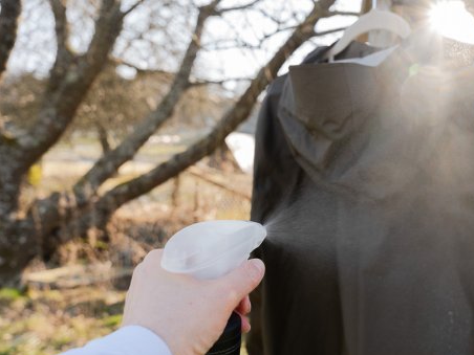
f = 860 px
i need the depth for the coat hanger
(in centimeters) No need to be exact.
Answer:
~132 centimetres
